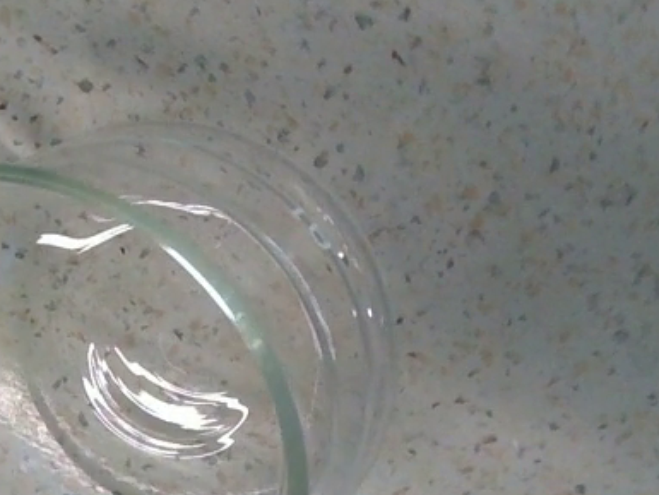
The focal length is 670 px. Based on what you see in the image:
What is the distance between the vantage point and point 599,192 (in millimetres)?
166

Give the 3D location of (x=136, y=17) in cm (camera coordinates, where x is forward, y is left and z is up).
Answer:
(16.8, 4.8, 5.7)

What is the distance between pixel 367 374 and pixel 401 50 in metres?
0.08

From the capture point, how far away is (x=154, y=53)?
168 mm

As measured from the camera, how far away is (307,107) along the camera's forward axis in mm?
167

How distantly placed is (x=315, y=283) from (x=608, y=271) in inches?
2.78

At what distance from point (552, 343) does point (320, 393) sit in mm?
58

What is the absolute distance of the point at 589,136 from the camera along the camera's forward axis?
165 mm

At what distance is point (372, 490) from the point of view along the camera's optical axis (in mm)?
170

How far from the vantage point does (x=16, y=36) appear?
0.17 metres

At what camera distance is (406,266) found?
16.8 cm

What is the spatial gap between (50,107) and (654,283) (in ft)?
0.51

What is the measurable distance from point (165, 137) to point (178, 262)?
0.03 metres

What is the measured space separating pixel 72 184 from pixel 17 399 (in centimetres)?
6.0

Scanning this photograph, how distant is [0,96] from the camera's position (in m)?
0.17

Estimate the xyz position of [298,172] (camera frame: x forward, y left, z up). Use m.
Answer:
(0.168, 0.008, 0.018)

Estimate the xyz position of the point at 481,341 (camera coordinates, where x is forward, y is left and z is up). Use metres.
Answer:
(0.168, -0.037, -0.024)

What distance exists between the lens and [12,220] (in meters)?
0.17
